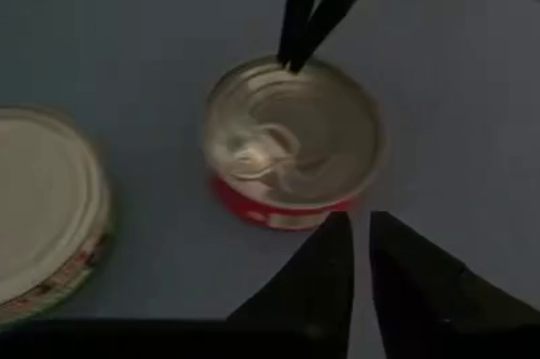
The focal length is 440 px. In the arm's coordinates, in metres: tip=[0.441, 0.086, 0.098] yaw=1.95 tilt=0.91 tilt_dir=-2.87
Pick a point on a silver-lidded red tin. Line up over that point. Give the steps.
Silver-lidded red tin: at (293, 126)
Going straight down, the gripper lands at: (308, 312)
Gap right in the picture ≈ -0.012 m
Gap up in the picture ≈ 0.076 m
Picture right, in the arm's axes = (cos(yaw), sin(yaw)) = (cos(1.95), sin(1.95)) = (-0.370, 0.929)
Picture up, in the arm's axes = (-sin(yaw), cos(yaw)) = (-0.929, -0.370)
Move = gap right × picture right + gap up × picture up = -0.012 × (-0.370, 0.929) + 0.076 × (-0.929, -0.370) = (-0.066, -0.039) m
Target = tip + move = (0.441, 0.086) + (-0.066, -0.039) = (0.375, 0.047) m
Distance to move = √((-0.066)² + (-0.039)²) = 0.077 m
Lined up to begin with (within 0.02 m)? 0.077 ≥ 0.02, so no
